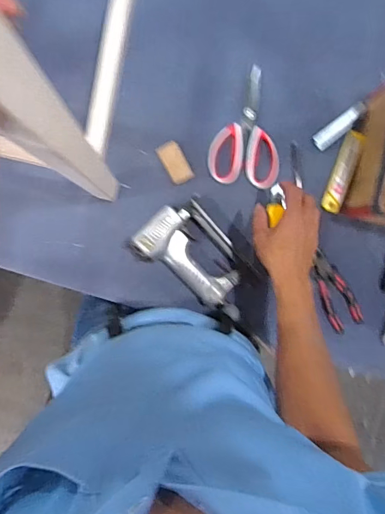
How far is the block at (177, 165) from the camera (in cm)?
64.4
